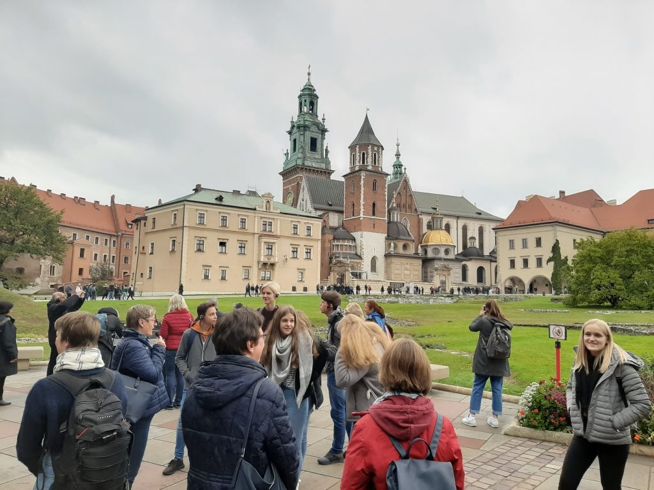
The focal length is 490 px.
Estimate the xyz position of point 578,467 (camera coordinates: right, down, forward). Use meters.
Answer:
(2.25, 1.99, 4.38)

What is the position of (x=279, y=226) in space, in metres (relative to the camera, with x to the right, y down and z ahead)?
(-5.68, -2.25, 58.69)

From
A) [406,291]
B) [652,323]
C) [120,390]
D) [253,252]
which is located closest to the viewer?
[120,390]

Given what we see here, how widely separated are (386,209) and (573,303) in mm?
38555

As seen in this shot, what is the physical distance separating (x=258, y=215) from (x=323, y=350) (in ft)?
174

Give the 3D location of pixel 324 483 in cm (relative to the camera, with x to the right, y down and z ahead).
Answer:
(-2, 259, 533)

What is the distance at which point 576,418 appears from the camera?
14.4ft

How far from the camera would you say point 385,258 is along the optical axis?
7250cm

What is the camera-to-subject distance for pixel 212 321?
6668mm

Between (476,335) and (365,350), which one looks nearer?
(365,350)

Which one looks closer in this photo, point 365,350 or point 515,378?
point 365,350

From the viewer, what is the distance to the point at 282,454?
2.98 metres

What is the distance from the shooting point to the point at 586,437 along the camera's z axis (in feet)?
14.0

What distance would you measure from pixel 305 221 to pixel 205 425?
5778 cm

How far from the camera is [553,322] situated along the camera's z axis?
84.3 ft

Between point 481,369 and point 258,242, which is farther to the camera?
point 258,242

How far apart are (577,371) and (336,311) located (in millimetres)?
2981

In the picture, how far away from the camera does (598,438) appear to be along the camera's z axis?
4.20 meters

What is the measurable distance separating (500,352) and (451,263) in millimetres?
74179

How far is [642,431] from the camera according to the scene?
6473mm

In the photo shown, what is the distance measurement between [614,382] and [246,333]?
10.8ft

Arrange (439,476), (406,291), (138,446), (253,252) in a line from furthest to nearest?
(406,291), (253,252), (138,446), (439,476)

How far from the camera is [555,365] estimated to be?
490 inches
